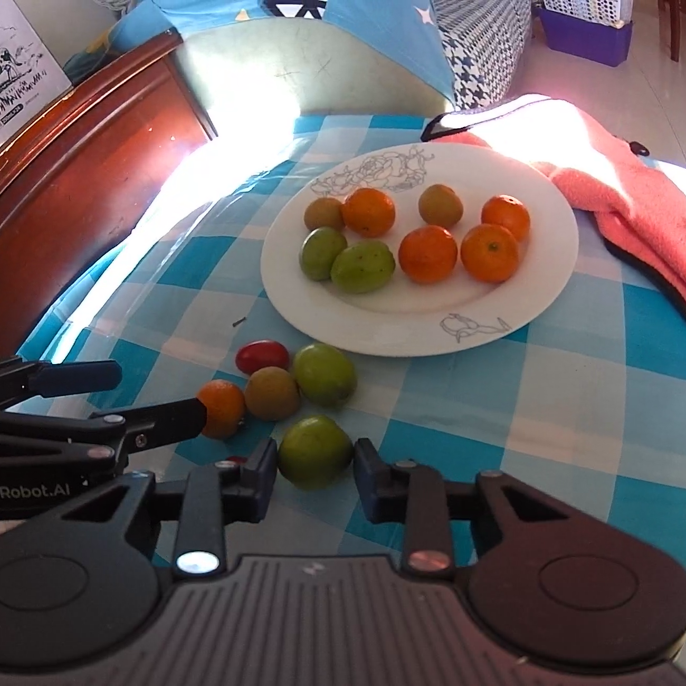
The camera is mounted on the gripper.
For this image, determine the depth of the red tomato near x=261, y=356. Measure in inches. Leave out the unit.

8.4

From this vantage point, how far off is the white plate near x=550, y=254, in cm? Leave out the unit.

18.6

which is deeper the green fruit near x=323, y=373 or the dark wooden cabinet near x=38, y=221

dark wooden cabinet

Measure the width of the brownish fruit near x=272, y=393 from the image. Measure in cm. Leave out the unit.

2.8

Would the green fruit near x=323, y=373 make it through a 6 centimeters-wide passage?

yes

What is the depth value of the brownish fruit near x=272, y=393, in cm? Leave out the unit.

19.2

